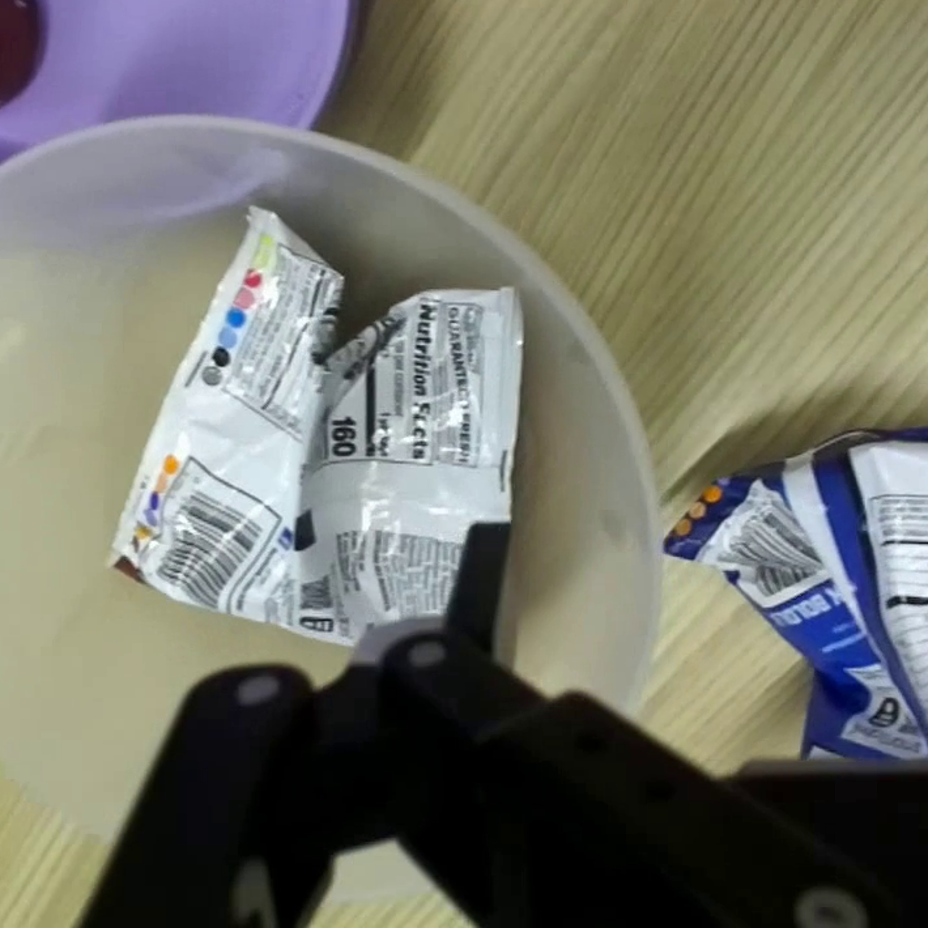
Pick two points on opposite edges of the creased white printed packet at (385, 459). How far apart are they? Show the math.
Physical size ~ 5.7 cm
Edge pixels: (311, 453), (511, 471)
Apparent size = sqrt((511 - 311)**2 + (471 - 453)**2) = 201 px
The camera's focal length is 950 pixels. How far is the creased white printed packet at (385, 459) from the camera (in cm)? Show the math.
Distance from the camera = focal length * physical size / apparent size = 950 * 5.7 / 201 = 26.9 cm
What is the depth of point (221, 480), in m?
0.277
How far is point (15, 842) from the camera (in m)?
0.388
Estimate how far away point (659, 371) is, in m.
0.289
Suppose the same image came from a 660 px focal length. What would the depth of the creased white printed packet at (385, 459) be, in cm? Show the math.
Distance from the camera = focal length * physical size / apparent size = 660 * 5.7 / 201 = 18.7 cm
